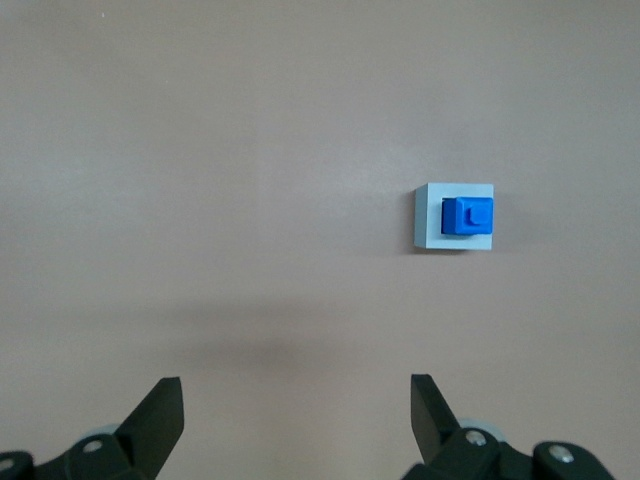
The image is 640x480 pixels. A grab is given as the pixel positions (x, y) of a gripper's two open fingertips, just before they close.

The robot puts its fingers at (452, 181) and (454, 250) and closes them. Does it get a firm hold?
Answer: Yes

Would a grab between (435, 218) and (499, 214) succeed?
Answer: Yes

